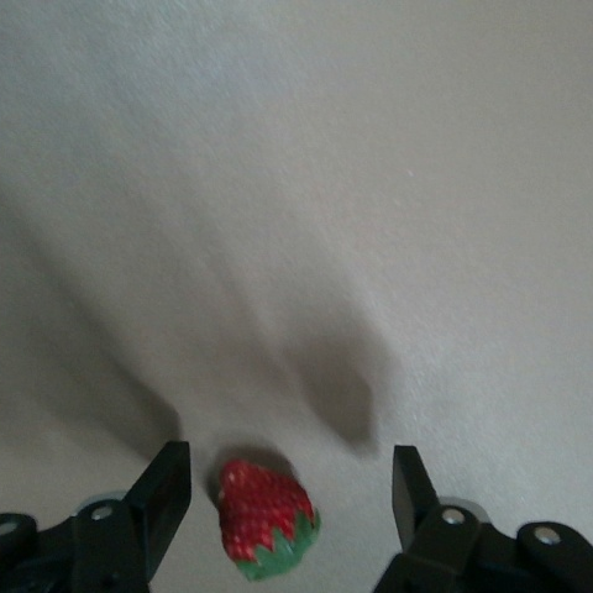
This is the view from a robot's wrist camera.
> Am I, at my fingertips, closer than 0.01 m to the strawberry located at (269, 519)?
No
